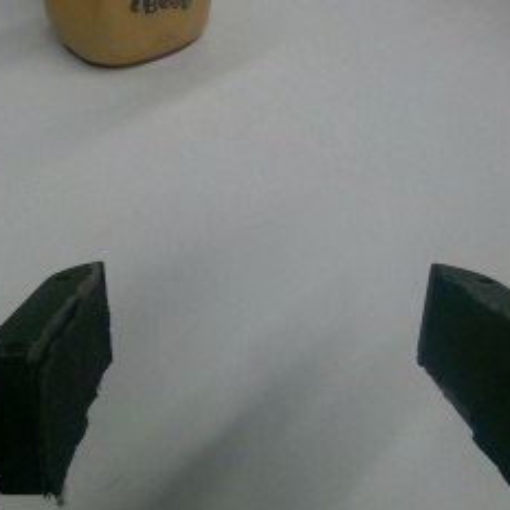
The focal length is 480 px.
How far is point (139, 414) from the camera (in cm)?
15.5
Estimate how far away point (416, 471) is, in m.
0.154
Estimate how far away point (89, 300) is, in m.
0.088
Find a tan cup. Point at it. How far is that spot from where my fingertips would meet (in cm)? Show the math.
Where the fingertips would meet: pixel (265, 295), depth ≈ 11.4 cm
Tan cup: pixel (115, 31), depth ≈ 22.4 cm
Forward = object depth − fingertip depth = 22.4 − 11.4 = 11.0 cm
Right of the fingertips ≈ -6.1 cm
Down from the fingertips ≈ -11.7 cm
Straight-line distance = √(forward² + right² + down²) = √(11.0² + (-6.1)² + (-11.7)²) = 17.2 cm
